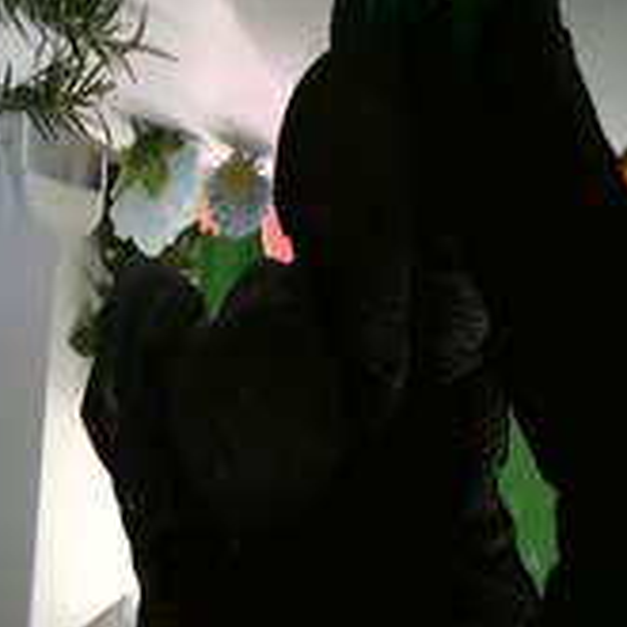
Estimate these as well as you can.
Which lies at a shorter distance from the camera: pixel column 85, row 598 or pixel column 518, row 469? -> Pixel column 518, row 469
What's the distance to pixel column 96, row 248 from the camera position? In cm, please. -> 294 cm
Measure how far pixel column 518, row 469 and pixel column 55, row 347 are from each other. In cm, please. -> 266 cm
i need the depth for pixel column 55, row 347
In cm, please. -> 272 cm
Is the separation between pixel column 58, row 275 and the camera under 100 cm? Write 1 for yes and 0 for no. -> 0
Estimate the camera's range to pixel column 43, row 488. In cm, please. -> 274 cm
